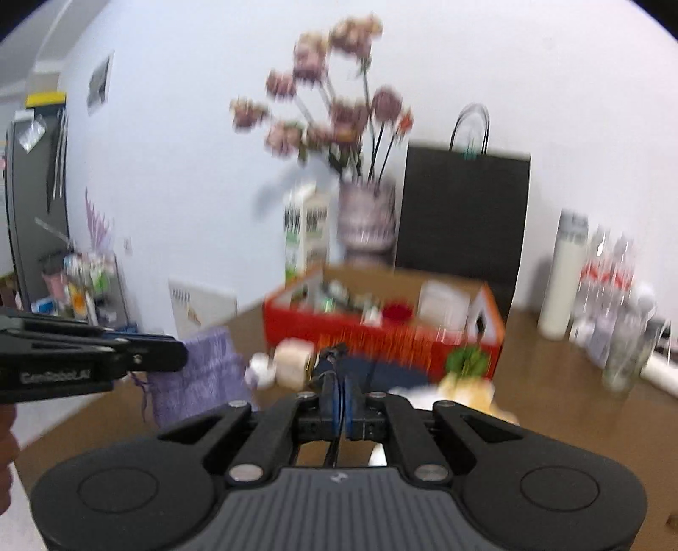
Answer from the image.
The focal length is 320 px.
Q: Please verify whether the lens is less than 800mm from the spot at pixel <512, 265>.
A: yes
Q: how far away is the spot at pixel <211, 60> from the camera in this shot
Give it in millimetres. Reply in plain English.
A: The spot at pixel <211, 60> appears at a camera distance of 775mm.
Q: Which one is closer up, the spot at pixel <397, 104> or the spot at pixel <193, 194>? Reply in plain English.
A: Between the spot at pixel <397, 104> and the spot at pixel <193, 194>, the one closer to the camera is the spot at pixel <397, 104>.
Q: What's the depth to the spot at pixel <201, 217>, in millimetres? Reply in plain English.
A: The depth of the spot at pixel <201, 217> is 1017mm.
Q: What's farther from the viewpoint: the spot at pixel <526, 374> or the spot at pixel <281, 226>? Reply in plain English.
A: Of the spot at pixel <526, 374> and the spot at pixel <281, 226>, the more distant from the viewpoint is the spot at pixel <281, 226>.
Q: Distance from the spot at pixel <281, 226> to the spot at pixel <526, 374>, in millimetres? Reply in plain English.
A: A string stretched from the spot at pixel <526, 374> to the spot at pixel <281, 226> would measure 737mm.
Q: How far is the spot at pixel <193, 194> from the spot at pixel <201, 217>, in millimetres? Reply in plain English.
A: From the spot at pixel <193, 194> to the spot at pixel <201, 217> it is 94mm.
